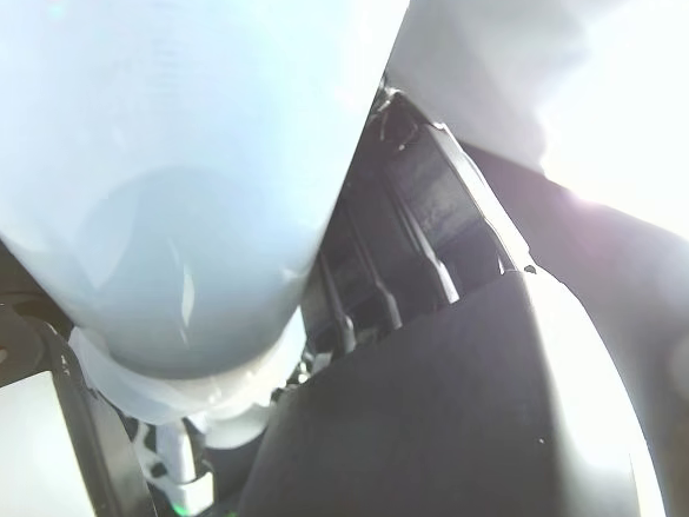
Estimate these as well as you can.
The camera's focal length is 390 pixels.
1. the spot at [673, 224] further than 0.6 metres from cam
no
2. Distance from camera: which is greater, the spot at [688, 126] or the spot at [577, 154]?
spot at [577, 154]
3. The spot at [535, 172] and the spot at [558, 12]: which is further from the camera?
spot at [535, 172]
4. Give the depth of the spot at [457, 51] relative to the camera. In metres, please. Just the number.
0.395
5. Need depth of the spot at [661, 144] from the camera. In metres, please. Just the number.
0.337
